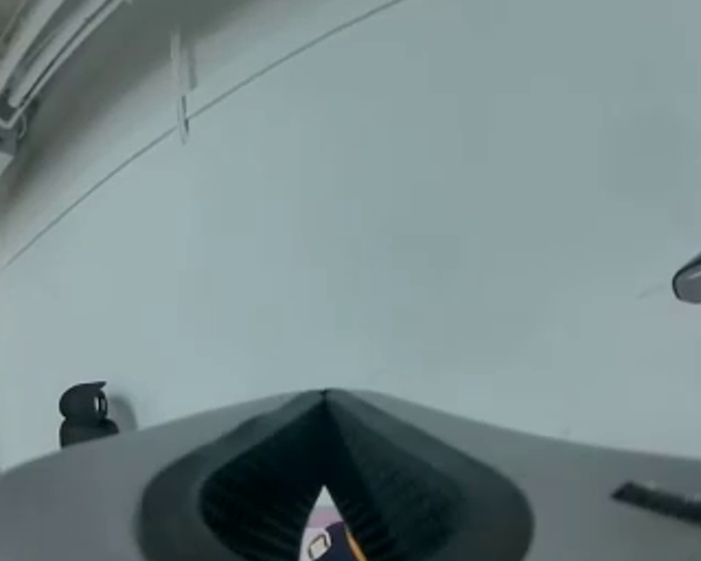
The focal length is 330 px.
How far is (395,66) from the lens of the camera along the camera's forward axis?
84.3 centimetres

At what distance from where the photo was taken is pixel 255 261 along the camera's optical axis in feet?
3.223

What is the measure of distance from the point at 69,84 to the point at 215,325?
2.185m

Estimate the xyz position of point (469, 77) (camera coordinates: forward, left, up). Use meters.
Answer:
(0.772, -0.335, 0.537)

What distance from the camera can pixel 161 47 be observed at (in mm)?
1259

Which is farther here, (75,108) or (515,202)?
(75,108)

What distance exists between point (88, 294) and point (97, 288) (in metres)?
0.088

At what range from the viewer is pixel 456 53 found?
78.3cm

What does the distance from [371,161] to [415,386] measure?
0.600 metres

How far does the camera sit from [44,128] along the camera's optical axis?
167.1 cm

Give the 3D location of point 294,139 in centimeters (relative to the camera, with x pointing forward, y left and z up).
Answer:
(94.9, 17.0, 43.7)

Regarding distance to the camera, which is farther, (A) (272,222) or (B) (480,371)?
(A) (272,222)

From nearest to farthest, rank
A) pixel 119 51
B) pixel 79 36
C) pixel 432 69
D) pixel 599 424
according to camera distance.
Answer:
pixel 599 424, pixel 432 69, pixel 79 36, pixel 119 51

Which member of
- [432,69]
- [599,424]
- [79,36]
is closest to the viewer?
[599,424]

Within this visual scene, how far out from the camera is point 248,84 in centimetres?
102.6

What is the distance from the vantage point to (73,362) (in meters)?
1.342

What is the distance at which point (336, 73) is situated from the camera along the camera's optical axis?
2.979ft

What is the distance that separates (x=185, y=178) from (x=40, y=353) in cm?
152.7

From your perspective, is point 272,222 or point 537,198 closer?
point 537,198

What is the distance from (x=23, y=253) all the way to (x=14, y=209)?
515 millimetres

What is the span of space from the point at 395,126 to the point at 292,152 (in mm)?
326

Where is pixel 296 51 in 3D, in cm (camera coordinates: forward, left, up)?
(95.8, 17.5, 78.5)

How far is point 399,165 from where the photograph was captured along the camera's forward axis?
2.749 feet
